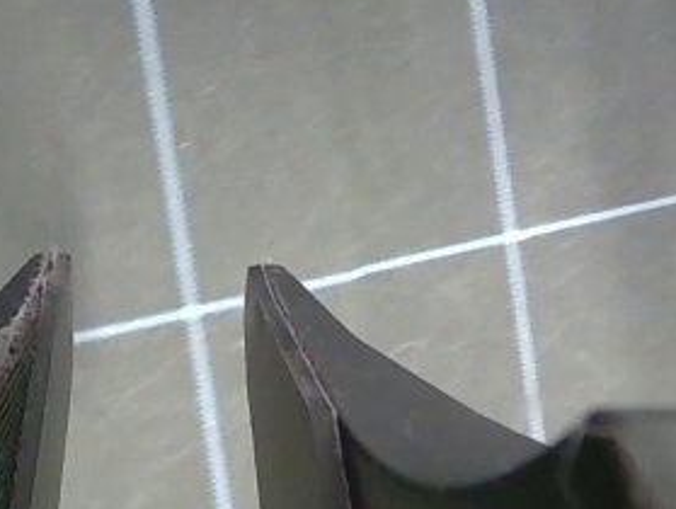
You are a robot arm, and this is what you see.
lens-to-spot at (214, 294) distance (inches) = 10.8
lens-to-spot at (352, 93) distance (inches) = 11.4
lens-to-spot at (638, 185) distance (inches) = 13.4
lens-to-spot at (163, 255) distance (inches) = 10.5
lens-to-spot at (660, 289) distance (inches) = 13.6
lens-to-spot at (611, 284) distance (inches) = 13.3
